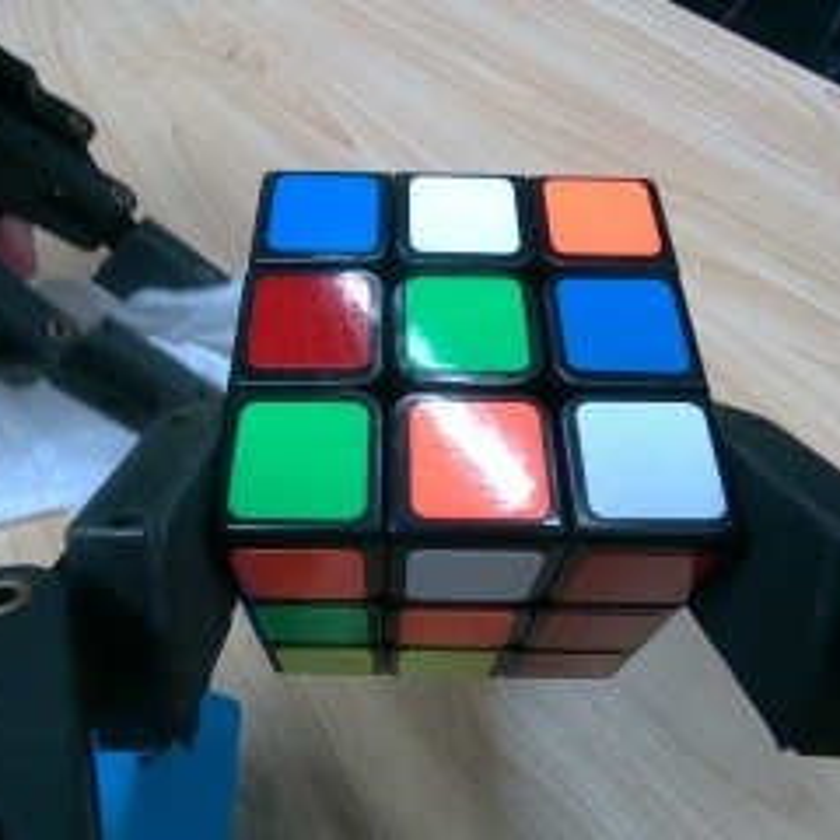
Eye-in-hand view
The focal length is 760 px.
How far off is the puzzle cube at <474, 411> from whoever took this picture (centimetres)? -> about 7.7cm
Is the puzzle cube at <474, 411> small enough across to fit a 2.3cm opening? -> no
